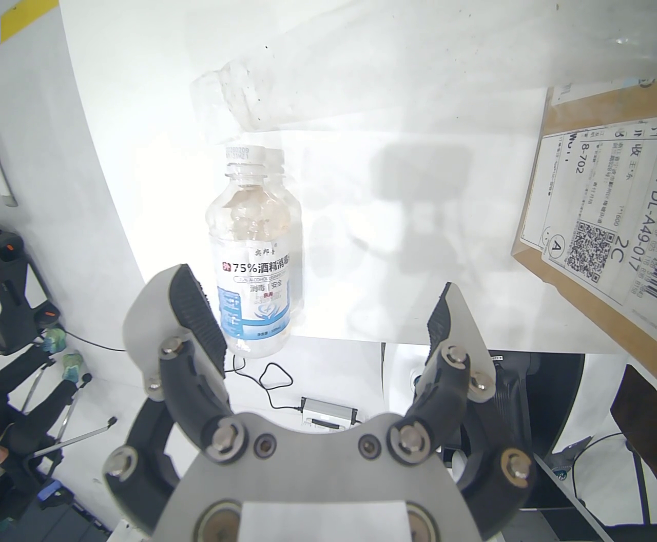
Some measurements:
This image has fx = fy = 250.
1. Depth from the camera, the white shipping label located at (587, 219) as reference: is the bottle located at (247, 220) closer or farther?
Farther.
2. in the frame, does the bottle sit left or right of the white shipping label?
Left.
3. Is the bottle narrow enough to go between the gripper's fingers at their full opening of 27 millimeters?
No.
